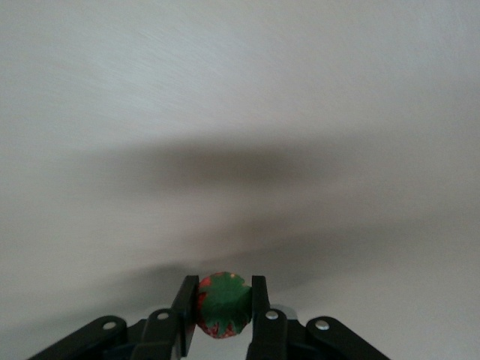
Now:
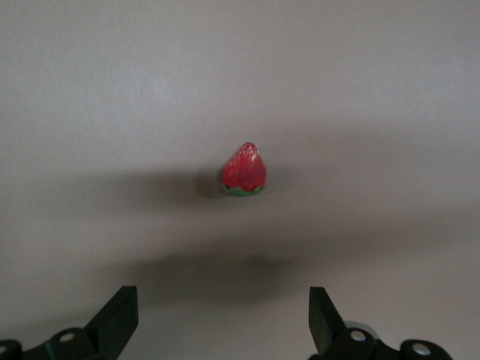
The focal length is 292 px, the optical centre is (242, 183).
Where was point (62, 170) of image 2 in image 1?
[19, 109]
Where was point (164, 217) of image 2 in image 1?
[158, 160]
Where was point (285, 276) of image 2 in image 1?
[326, 229]
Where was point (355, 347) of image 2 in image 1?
on the gripper
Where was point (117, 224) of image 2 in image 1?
[100, 174]
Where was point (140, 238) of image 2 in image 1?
[131, 190]
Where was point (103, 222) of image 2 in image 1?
[83, 172]
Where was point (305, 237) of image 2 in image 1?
[350, 175]
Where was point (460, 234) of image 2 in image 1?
out of view
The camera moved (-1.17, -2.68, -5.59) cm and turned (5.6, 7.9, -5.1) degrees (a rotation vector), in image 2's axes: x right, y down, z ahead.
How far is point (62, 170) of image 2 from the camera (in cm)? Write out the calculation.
In image 1: (19, 109)
Lens distortion: small
With the camera's turn undone = (19, 109) rotated by (-5.6, -7.9, 5.1) degrees = (-38, 108)
Parallax in x = -38 - 62 = -100 px
Pixels from centre = -38 - 242 = -280 px
Depth = (focal length * move right - pixels from centre * move ahead) / parallax = (292 * (-1.17) - (-280) * (-5.59)) / (-100) = (-341.64 - 1565.2) / (-100) = -1906.84 / (-100) = 19.1 cm
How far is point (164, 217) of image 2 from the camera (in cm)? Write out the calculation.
In image 1: (158, 160)
Lens distortion: small
With the camera's turn undone = (158, 160) rotated by (-5.6, -7.9, 5.1) degrees = (114, 179)
Parallax in x = 114 - 164 = -50 px
Pixels from centre = 114 - 242 = -128 px
Depth = (focal length * move right - pixels from centre * move ahead) / parallax = (292 * (-1.17) - (-128) * (-5.59)) / (-50) = (-341.64 - 715.52) / (-50) = -1057.16 / (-50) = 21.1 cm
